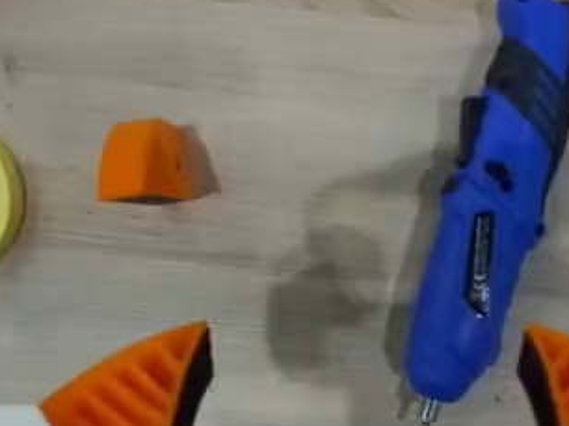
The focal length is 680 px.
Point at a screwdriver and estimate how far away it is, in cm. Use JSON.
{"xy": [516, 118], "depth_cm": 32.1}
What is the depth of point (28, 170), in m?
0.36
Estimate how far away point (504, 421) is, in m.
0.38
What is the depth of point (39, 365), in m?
0.38
